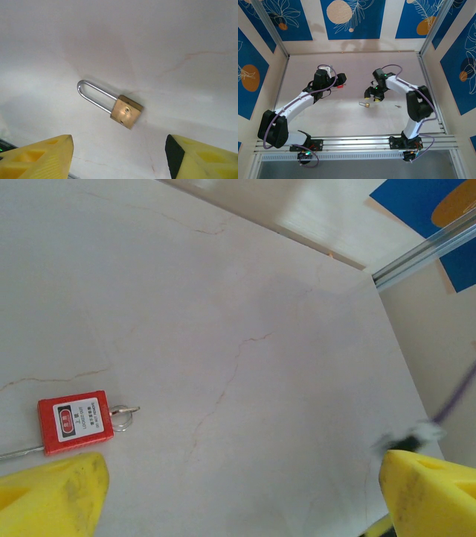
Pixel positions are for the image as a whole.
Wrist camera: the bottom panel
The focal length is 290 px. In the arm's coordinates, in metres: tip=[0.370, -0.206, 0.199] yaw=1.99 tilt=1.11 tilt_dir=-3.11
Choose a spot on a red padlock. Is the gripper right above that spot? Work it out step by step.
Red padlock: at (75, 422)
Where the gripper would land: (101, 502)
Gap right in the picture ≈ -0.035 m
Gap up in the picture ≈ 0.049 m
Picture right, in the arm's axes = (cos(yaw), sin(yaw)) = (cos(1.99), sin(1.99)) = (-0.407, 0.913)
Picture up, in the arm's axes = (-sin(yaw), cos(yaw)) = (-0.913, -0.407)
Move = gap right × picture right + gap up × picture up = -0.035 × (-0.407, 0.913) + 0.049 × (-0.913, -0.407) = (-0.030, -0.052) m
Target = tip + move = (0.370, -0.206) + (-0.030, -0.052) = (0.340, -0.258) m
Length of the move = √((-0.030)² + (-0.052)²) = 0.060 m
Lined up (within 0.02 m)? 0.060 ≥ 0.02, so no
